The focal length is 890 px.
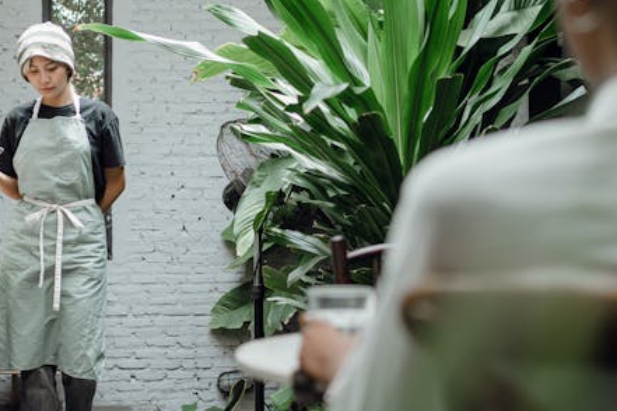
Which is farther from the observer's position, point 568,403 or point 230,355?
point 230,355

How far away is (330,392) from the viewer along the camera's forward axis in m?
0.76

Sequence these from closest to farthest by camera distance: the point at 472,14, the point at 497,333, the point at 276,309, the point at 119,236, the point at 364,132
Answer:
the point at 497,333 → the point at 364,132 → the point at 472,14 → the point at 276,309 → the point at 119,236

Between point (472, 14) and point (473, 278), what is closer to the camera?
point (473, 278)

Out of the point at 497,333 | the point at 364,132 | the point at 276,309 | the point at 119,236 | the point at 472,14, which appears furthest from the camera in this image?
the point at 119,236

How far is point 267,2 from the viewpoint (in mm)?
2190

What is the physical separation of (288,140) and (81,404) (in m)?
1.67

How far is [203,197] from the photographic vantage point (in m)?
5.48

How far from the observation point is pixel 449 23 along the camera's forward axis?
80.4 inches

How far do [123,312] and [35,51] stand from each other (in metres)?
2.51

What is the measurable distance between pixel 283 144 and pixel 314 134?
9.4 inches

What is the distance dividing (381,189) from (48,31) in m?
1.78

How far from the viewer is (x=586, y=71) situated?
621 millimetres

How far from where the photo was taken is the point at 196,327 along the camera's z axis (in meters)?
5.47

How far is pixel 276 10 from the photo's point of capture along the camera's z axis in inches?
82.8

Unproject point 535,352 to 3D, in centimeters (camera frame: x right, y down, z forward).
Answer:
(9, 6, 38)

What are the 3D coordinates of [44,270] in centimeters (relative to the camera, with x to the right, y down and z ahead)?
(-98, 24, 331)

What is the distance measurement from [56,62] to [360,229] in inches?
66.0

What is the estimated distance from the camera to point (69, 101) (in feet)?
11.5

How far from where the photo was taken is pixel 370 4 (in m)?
2.81

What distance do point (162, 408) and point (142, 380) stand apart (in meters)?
0.21

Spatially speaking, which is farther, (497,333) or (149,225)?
(149,225)

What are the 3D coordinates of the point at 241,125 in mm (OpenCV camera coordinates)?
(-198, -237, 2631)
